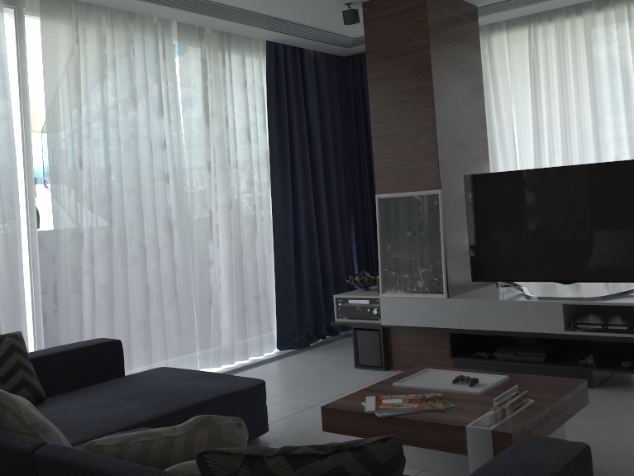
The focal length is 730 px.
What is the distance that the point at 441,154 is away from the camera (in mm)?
4791

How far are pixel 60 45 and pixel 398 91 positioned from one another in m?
2.21

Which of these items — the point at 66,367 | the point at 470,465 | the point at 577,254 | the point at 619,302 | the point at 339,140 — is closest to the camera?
the point at 470,465

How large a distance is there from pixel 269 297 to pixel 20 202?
2.27m

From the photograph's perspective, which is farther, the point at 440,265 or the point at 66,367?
the point at 440,265

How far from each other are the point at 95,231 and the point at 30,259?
44 centimetres

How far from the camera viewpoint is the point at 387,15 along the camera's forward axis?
16.1 ft

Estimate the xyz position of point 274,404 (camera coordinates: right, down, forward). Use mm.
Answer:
(-251, 981, 4389)

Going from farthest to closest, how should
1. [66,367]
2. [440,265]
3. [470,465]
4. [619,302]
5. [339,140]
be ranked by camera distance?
[339,140]
[440,265]
[619,302]
[66,367]
[470,465]

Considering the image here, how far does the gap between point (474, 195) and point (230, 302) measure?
2.00 meters

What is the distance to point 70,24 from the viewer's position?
446 centimetres

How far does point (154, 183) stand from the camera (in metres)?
4.99

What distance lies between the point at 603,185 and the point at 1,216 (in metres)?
3.49

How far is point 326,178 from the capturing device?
660 centimetres

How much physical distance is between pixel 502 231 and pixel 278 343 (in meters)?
2.22

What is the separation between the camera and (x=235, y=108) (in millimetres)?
5731

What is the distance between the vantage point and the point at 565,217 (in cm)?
444

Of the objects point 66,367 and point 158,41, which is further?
point 158,41

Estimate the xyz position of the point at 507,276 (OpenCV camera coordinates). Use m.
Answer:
(1.21, 0.24, 4.69)

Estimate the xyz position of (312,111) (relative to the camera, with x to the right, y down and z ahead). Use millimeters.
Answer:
(-44, -1120, 6386)

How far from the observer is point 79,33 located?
4.56 meters

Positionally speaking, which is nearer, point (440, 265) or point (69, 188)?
point (69, 188)

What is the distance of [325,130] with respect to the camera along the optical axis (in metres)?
6.57
